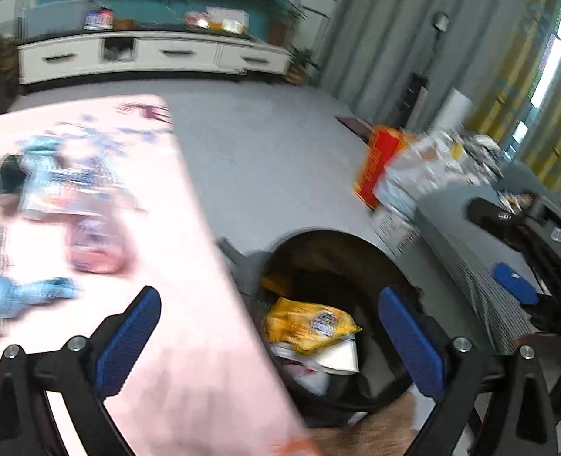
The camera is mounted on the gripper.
<question>How far into the scene is pixel <298, 127>, counting from the camera? In meters, please. Answer in a sentence.</question>
<answer>The depth of pixel <298, 127> is 1.568 meters.</answer>
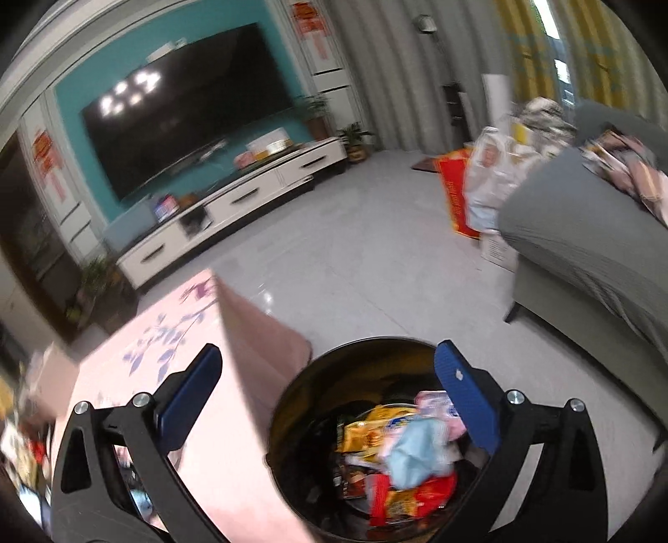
<question>How far into the scene is pixel <279, 62>, counting from the camera? In meters, please. Answer in a sentence.</question>
<answer>The depth of pixel <279, 62> is 1.643 meters.</answer>
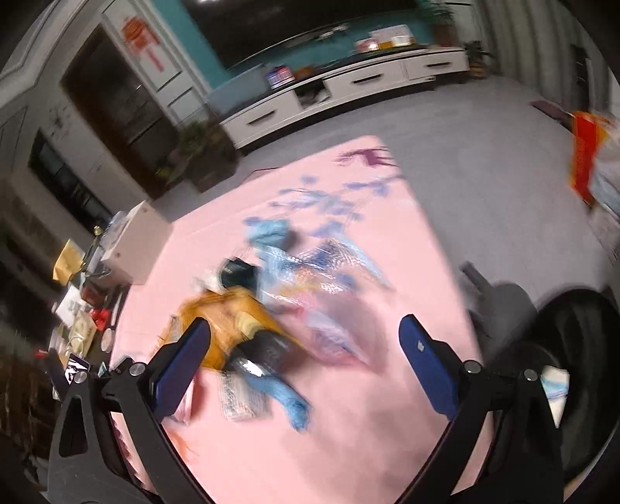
<question>How far into the scene is pixel <419, 196>, counting from the camera? In meters, please. Answer in a sentence.</question>
<answer>The depth of pixel <419, 196> is 0.829 meters.</answer>
